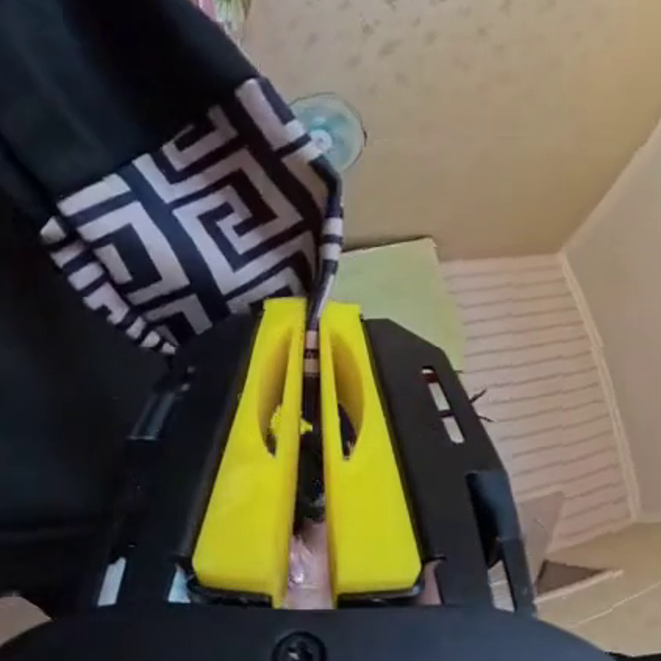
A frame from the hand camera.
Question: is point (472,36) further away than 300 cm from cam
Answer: no

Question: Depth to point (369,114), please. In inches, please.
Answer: 82.2 in

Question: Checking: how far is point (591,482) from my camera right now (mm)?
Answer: 2978 mm

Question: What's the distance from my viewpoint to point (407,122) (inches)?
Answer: 85.3 in

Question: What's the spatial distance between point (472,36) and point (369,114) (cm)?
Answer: 64.8 cm

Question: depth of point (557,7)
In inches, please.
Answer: 61.0 in

